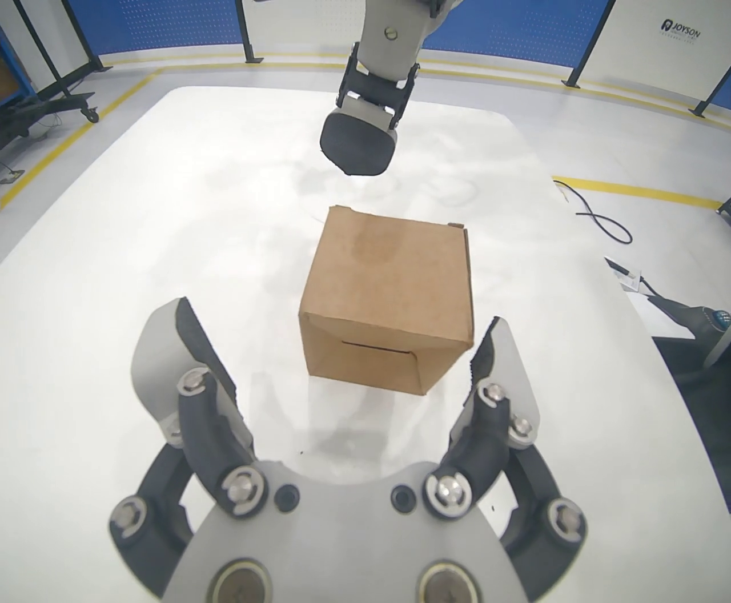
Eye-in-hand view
Question: What depth would a depth sensor at the camera report for point <176, 86>?
Answer: About 2.018 m

Question: What depth would a depth sensor at the camera report for point <431, 216>?
Answer: About 0.291 m

Question: What depth would a depth sensor at the camera report for point <478, 119>?
Answer: About 0.446 m

